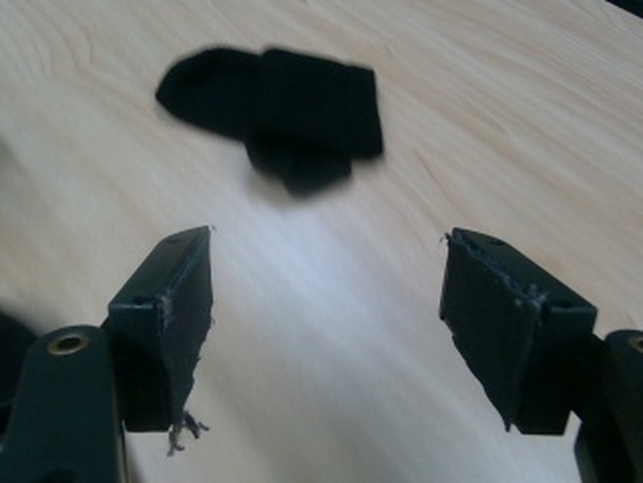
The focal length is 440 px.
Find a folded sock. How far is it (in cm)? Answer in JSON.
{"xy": [282, 103], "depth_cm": 23.6}
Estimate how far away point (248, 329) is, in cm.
20.1
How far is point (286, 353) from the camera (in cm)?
19.6
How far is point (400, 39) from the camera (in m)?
0.316
